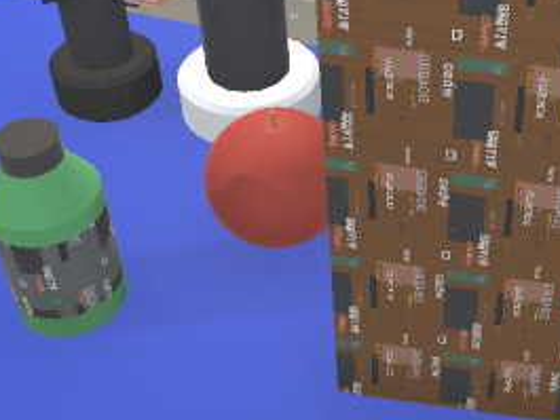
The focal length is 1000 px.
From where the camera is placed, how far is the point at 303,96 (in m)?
0.663

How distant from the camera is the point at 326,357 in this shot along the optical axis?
55.0 cm

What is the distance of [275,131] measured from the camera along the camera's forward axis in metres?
0.568

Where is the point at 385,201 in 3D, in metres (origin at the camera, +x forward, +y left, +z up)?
(0.428, -0.044, 0.003)

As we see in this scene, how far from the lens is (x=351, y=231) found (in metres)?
0.447

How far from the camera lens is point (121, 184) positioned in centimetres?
66.1

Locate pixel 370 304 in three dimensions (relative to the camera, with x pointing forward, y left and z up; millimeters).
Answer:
(478, -43, -45)

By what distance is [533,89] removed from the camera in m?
0.366

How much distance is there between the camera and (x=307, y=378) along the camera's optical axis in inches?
21.30

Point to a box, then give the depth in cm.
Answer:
(554, 98), 36.6 cm

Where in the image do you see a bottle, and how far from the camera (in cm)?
[53, 231], 52.4 cm

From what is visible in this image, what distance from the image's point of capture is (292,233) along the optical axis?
0.572m
